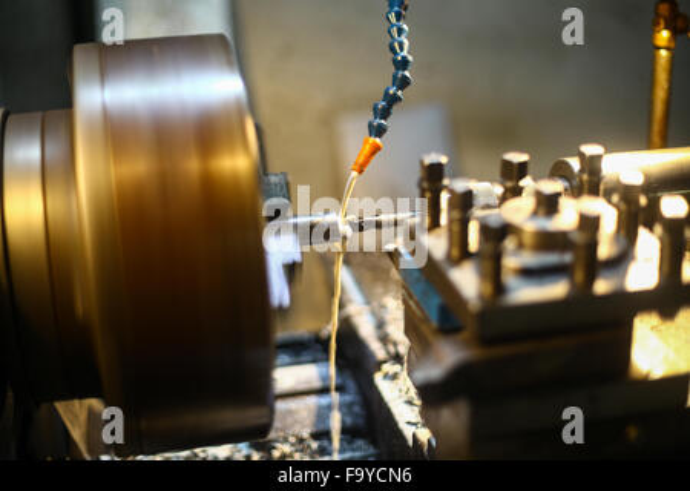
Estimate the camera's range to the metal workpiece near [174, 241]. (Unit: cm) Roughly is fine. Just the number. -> 68
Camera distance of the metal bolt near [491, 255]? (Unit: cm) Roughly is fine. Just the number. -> 66
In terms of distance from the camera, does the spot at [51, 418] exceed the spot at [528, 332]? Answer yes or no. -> yes
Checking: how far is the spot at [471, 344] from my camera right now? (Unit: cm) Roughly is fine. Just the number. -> 68
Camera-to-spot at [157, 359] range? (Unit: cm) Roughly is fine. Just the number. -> 70
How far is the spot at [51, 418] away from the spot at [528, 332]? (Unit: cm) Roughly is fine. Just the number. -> 48
